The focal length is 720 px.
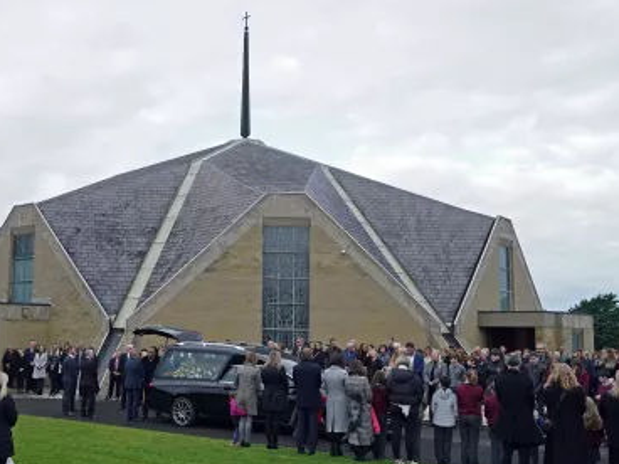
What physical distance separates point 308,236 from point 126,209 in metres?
9.46

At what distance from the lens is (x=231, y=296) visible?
27.5m

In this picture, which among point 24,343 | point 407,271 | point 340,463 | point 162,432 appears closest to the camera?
point 340,463

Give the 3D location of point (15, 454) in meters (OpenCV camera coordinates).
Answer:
(-4.78, 3.65, 11.29)

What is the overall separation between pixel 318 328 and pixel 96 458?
17044 millimetres

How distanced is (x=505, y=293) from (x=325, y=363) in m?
19.5

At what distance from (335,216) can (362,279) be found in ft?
19.8

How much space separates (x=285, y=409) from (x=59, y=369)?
12960 mm

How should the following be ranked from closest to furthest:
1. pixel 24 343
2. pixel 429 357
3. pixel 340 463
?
pixel 340 463
pixel 429 357
pixel 24 343

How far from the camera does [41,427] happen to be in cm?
1451

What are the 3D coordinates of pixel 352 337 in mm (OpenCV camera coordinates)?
(1574, 3970, 27554)

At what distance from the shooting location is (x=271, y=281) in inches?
1122

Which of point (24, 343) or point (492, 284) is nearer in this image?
point (24, 343)

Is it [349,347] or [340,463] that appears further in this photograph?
[349,347]

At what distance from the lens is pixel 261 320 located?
2785 centimetres

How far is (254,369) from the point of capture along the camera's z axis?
13.0 m

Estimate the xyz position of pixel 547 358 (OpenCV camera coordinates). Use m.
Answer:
(5.32, 2.87, 17.03)

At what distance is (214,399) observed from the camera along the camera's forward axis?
16.0m

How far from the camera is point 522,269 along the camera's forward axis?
38.1 metres

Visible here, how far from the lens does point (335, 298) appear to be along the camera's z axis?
27.9 metres

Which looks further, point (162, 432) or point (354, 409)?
point (162, 432)

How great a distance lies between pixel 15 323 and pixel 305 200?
40.9 feet

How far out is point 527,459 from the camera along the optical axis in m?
9.62
